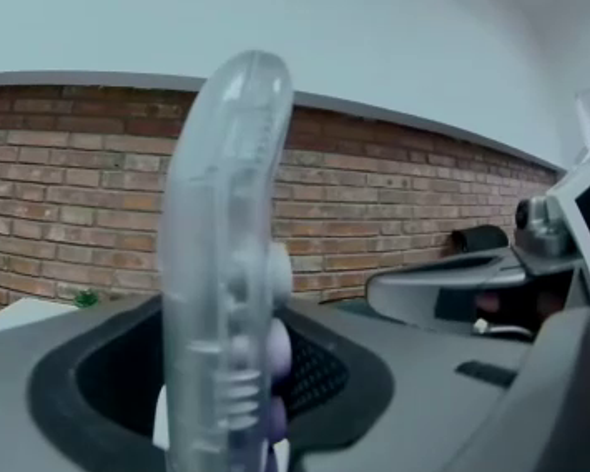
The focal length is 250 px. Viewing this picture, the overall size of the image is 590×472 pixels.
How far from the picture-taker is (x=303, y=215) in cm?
83.1

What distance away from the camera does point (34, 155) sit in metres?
0.44

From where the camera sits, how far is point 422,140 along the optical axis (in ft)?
3.50

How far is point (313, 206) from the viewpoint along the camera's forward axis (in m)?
0.84

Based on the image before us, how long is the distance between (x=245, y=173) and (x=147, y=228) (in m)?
0.68

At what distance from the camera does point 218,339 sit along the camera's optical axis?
0.251 feet

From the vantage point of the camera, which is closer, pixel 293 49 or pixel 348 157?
pixel 293 49

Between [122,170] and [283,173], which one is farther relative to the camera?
[283,173]

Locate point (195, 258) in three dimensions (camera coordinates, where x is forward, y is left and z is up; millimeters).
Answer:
(75, 30, -8)

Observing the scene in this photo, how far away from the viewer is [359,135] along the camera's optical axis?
0.91 metres

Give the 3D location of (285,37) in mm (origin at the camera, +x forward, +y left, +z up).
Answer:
(597, -11, 564)

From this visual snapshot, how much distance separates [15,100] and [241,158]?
3.144 ft

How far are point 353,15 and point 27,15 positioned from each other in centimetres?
107.0

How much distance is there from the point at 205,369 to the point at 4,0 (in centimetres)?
109.7

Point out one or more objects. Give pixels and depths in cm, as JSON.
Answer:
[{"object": "calculator", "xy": [231, 283], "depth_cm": 7.7}]

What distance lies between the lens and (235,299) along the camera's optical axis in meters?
0.08

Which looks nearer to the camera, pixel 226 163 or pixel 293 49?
pixel 226 163

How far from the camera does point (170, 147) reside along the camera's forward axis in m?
0.63
